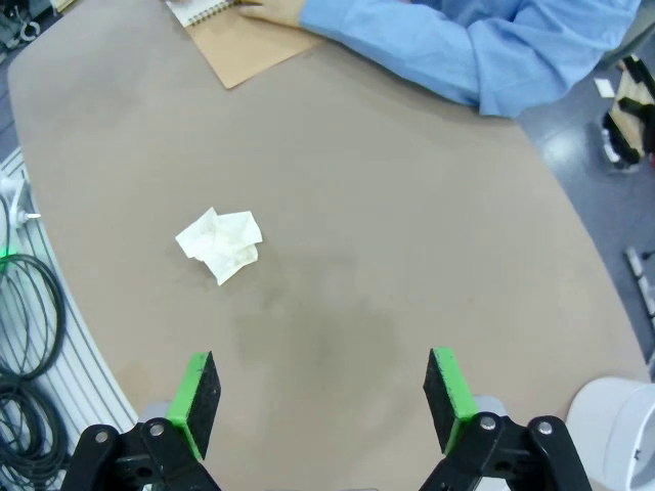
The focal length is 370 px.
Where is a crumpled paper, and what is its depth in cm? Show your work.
Location: (222, 244)
Edge pixels: (200, 261), (253, 218)
Span in pixels = sqrt((253 - 200)^2 + (261 - 218)^2) = 68 px
True span ≈ 7.1 cm
Distance from the camera = focal length * true span / span in pixels = 370 * 7.1 / 68 = 38.6 cm
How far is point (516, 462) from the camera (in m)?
0.08
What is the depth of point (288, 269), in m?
0.39
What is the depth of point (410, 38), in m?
0.36
